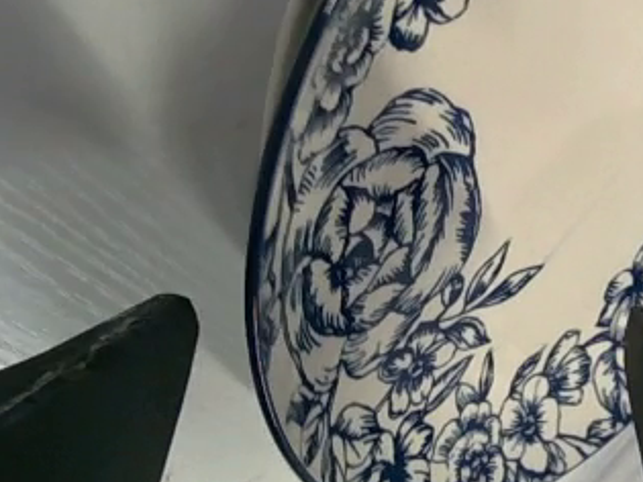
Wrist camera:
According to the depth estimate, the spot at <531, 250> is 227 mm from the camera.
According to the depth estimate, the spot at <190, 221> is 182 mm from the camera.
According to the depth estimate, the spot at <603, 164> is 230 mm from the camera.
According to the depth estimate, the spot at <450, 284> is 208 mm from the camera.
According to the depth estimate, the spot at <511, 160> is 210 mm from the camera.
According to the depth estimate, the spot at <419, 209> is 192 mm from the camera.
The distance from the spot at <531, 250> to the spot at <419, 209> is 52 mm.
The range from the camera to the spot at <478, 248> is 213 mm.
